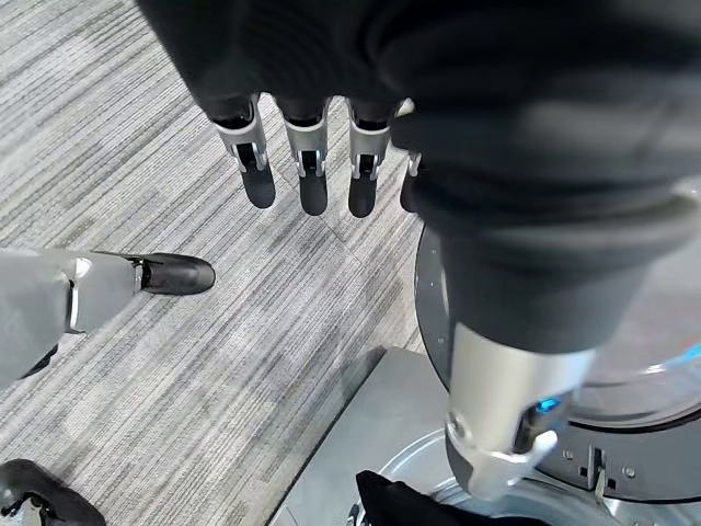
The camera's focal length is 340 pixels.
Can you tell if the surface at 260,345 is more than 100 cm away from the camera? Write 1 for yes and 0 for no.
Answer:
0
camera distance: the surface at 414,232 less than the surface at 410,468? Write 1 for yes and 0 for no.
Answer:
0
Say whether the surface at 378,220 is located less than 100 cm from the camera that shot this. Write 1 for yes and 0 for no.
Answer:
1
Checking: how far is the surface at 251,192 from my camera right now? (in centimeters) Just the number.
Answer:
18.0
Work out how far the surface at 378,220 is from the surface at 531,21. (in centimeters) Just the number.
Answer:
71.0
